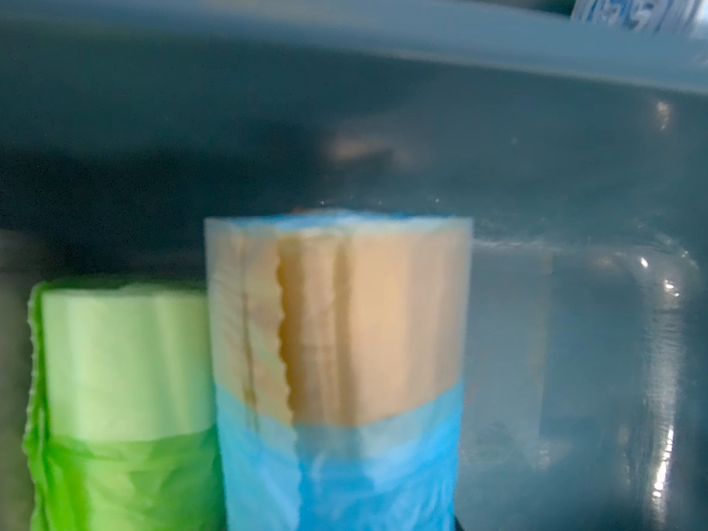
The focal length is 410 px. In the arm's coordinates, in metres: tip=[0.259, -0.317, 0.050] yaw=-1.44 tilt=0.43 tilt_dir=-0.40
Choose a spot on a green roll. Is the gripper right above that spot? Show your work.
Green roll: at (122, 400)
Spot straight below the gripper: (312, 442)
Error right in the image: about -0.042 m
Error up in the image: about 0.034 m
Image right, in the arm's axes = (cos(yaw), sin(yaw)) = (cos(-1.44), sin(-1.44)) = (0.130, -0.991)
Image up, in the arm's axes = (-sin(yaw), cos(yaw)) = (0.991, 0.130)
Move = error right * image right + error up * image up = -0.042 * (0.130, -0.991) + 0.034 * (0.991, 0.130) = (0.028, 0.046) m
New position = tip + move = (0.259, -0.317) + (0.028, 0.046) = (0.287, -0.271) m
Length of the move = sqrt(0.028^2 + 0.046^2) = 0.054 m
Lined up (within 0.02 m)? 0.054 >= 0.02, so no
